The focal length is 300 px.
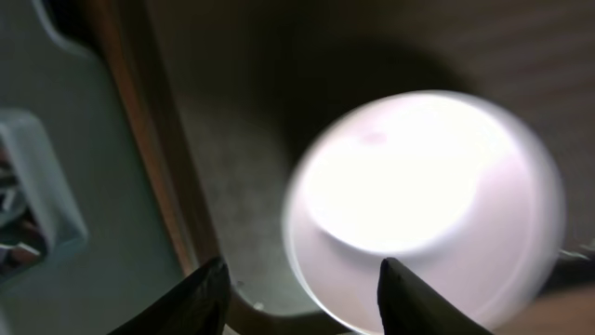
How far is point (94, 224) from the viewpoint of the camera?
0.138 m

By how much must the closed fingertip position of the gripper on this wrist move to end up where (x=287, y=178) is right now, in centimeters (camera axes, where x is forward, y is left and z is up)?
(8.6, 0.6, 2.8)

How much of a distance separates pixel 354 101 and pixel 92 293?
157 mm

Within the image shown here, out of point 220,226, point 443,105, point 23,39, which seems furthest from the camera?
point 220,226

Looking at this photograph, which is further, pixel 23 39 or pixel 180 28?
pixel 180 28

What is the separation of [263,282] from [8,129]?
0.147m

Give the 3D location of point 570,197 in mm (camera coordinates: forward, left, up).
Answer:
(178, -161, -18)

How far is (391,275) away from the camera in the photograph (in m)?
0.078

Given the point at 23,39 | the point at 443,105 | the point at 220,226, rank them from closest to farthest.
1. the point at 23,39
2. the point at 443,105
3. the point at 220,226

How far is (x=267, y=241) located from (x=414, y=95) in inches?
4.80

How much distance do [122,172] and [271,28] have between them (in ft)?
0.375

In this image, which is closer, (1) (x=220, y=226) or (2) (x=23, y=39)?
(2) (x=23, y=39)

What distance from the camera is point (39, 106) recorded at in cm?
12.6

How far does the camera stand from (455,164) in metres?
0.173

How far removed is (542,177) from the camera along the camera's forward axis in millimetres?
176

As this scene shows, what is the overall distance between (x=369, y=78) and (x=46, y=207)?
166 millimetres

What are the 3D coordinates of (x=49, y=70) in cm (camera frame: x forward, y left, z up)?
(13.6, 11.4, 4.4)

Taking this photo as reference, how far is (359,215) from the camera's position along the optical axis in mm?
180

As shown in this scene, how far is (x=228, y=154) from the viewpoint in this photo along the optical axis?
0.179m

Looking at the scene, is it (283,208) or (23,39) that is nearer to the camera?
(23,39)

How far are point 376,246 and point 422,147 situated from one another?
65 mm

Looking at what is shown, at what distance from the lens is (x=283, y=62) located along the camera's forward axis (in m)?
0.170

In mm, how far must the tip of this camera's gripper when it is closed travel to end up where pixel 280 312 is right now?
118

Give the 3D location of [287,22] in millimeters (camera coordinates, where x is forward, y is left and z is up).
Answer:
(166, 7, 80)

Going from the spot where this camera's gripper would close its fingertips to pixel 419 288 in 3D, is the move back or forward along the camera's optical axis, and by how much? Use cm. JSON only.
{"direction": "back", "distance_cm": 2.4}

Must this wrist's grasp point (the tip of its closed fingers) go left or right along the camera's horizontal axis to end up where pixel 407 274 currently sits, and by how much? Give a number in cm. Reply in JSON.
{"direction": "right", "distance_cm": 2.9}

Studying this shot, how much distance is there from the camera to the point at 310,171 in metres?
0.178
